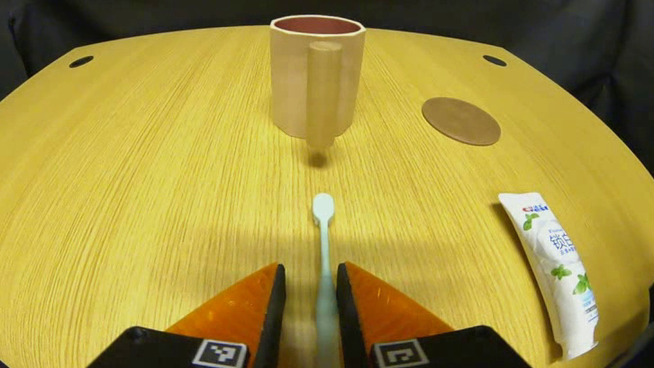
[INFO] the spot at 518,50 minus the cup at 317,75 depth: 403 millimetres
[INFO] estimated 3D distance, the toothbrush at 323,255 to the cup at 317,75: 118 millimetres
[INFO] the toothbrush at 323,255 distance from lens: 155 millimetres
[INFO] sensor-to-spot at 268,300 distance: 109 millimetres
